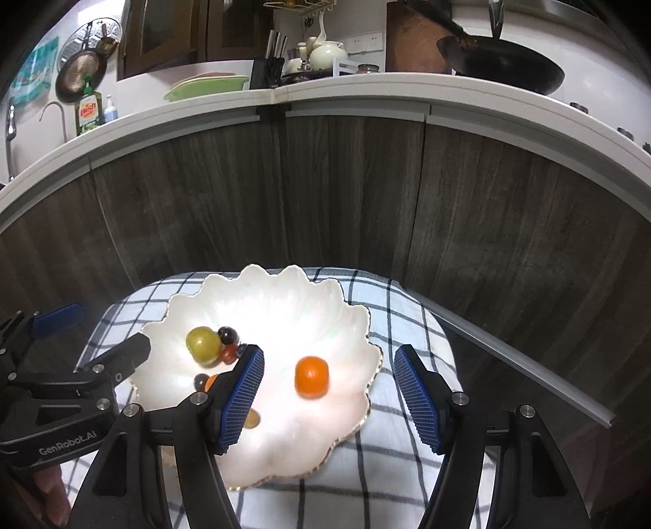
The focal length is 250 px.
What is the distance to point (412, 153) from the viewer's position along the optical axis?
1.117 ft

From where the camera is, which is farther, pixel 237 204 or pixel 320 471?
pixel 237 204

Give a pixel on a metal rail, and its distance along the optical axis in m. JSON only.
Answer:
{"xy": [529, 366], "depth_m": 0.323}

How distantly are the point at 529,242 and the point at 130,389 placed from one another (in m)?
0.590

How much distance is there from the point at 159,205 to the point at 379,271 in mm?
490

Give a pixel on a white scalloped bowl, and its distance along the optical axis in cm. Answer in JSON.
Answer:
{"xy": [285, 309], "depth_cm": 33.9}

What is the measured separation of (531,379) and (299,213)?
64.8 cm

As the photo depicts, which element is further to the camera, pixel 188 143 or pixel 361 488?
pixel 188 143

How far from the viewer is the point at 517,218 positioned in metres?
0.265

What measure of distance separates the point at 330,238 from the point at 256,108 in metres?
0.367

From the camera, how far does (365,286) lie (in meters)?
0.407

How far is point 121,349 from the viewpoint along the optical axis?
9.8cm

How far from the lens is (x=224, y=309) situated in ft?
1.100

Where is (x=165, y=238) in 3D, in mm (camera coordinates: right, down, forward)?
(-360, -91, 464)

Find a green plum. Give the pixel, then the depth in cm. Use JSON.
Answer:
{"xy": [202, 345], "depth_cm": 26.4}

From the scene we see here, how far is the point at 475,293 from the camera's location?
1.211 ft

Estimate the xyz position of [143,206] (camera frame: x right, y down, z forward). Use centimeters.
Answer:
(-37.9, -15.0, 39.7)

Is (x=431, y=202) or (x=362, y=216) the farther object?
(x=362, y=216)

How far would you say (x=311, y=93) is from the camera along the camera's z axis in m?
0.387

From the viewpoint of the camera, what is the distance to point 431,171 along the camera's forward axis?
0.334 meters
